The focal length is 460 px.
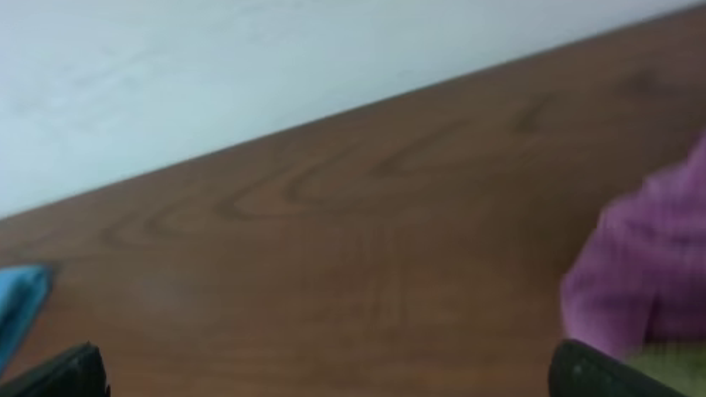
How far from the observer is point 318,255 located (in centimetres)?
42.6

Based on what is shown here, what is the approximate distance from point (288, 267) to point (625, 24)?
39.2 cm

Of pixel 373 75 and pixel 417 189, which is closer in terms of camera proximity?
pixel 417 189

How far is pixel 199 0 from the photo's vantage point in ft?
1.586

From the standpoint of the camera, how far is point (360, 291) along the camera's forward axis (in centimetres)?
38.5

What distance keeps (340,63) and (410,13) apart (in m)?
0.093

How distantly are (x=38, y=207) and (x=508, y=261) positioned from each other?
0.747 metres

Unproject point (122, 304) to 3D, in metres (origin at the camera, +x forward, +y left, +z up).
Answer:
(0.499, 0.261, -0.119)

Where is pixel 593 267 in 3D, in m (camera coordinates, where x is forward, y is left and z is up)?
(0.295, -0.149, -0.043)

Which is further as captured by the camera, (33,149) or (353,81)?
(33,149)

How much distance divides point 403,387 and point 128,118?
50.5 centimetres

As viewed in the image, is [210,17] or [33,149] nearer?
[210,17]

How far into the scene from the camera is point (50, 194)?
2.434 feet

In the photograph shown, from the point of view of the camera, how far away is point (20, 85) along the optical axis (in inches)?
23.05

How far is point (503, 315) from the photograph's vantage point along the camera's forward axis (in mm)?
327

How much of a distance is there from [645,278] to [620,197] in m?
0.089

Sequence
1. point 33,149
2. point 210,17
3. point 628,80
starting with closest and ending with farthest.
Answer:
point 628,80 → point 210,17 → point 33,149

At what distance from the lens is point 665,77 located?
391mm

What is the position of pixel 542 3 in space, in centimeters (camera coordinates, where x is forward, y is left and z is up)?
(45.5, -18.0, 18.6)

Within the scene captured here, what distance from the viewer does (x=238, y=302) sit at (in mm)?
431

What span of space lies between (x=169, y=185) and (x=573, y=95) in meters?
0.482

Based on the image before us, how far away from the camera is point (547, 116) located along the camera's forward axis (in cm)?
41.6

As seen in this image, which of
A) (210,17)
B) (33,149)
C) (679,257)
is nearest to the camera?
(679,257)
